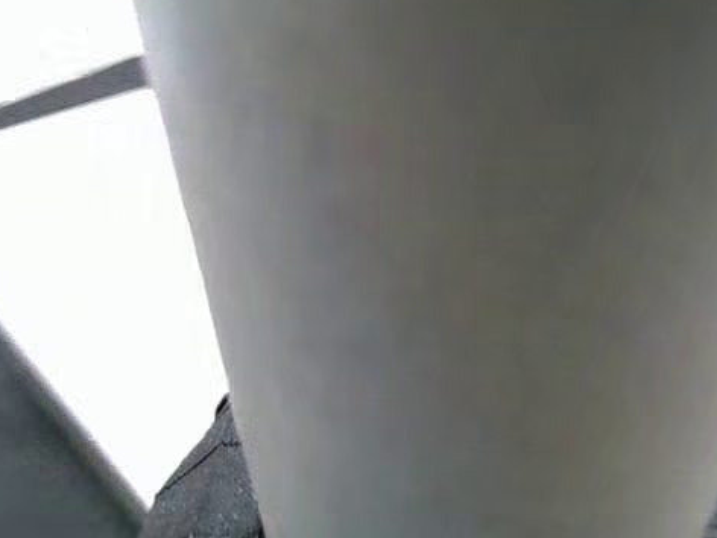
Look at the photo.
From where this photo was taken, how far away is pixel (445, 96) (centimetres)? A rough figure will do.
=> 4 centimetres.
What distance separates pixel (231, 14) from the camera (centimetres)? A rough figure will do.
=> That's 4 centimetres.
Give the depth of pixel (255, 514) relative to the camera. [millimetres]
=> That's 63 millimetres.
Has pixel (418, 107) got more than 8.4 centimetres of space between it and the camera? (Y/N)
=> N
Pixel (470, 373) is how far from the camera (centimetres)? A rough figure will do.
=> Close to 4 centimetres.
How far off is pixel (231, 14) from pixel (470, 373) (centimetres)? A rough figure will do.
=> Close to 3 centimetres.
